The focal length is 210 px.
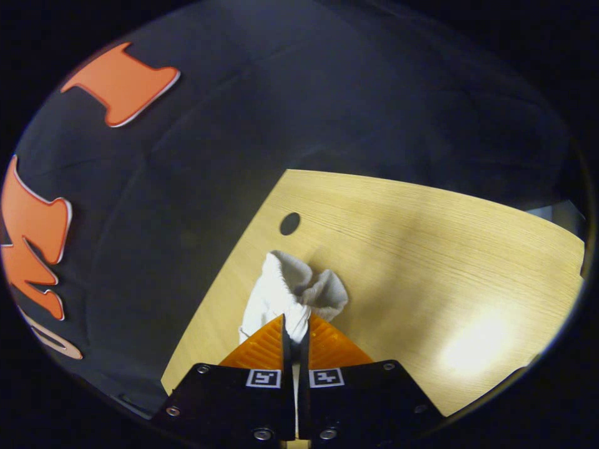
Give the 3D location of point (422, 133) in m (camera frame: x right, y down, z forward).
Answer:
(0.378, -0.317, 0.469)

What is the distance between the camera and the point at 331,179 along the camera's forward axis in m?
0.327

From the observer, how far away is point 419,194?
20.4cm

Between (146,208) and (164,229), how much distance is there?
0.080m

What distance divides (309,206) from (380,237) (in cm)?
14.6

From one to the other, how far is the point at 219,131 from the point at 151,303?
1.913 ft

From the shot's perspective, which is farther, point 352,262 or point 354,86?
point 354,86

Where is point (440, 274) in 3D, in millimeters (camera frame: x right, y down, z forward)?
(131, 51, 146)

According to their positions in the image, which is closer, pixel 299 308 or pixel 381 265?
pixel 299 308

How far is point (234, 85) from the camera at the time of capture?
0.367 meters

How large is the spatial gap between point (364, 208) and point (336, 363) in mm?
210

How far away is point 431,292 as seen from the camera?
0.468ft

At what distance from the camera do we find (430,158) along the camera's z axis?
0.522 metres

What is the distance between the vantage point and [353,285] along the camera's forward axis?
0.652ft

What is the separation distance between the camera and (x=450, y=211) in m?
0.169

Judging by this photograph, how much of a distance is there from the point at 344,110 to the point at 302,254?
48.7 centimetres

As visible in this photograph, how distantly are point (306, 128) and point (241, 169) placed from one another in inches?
9.48

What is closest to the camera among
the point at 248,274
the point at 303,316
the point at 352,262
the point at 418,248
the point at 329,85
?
the point at 303,316

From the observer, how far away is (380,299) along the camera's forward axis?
0.171m

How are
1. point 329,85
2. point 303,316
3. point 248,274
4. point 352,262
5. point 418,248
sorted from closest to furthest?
1. point 303,316
2. point 418,248
3. point 352,262
4. point 248,274
5. point 329,85

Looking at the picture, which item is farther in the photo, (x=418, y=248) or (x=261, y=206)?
(x=261, y=206)

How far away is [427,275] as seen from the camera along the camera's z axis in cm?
15.4

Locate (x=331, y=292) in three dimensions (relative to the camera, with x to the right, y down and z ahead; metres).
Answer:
(0.033, 0.078, 0.191)
